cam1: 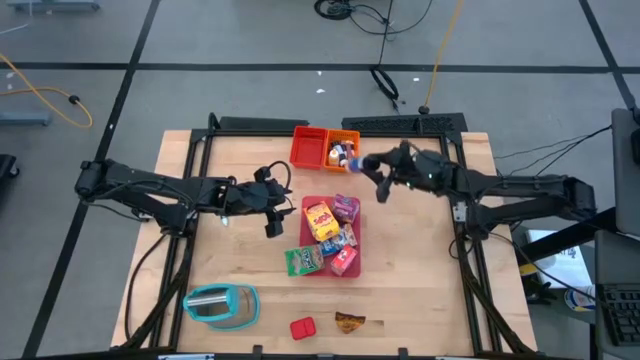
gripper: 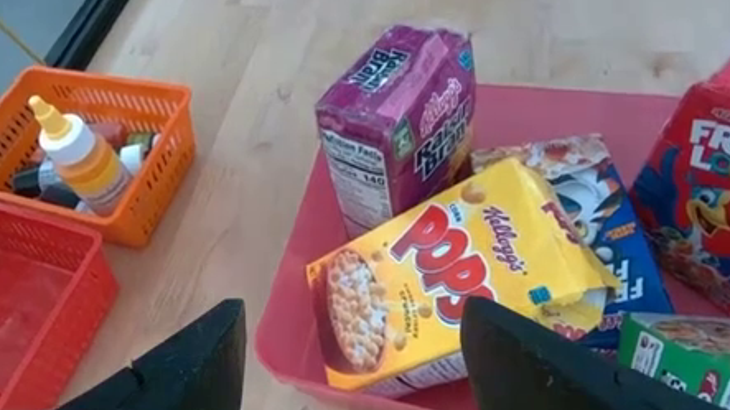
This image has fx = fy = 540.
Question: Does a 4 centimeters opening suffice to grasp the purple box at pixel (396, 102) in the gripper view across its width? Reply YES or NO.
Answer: NO

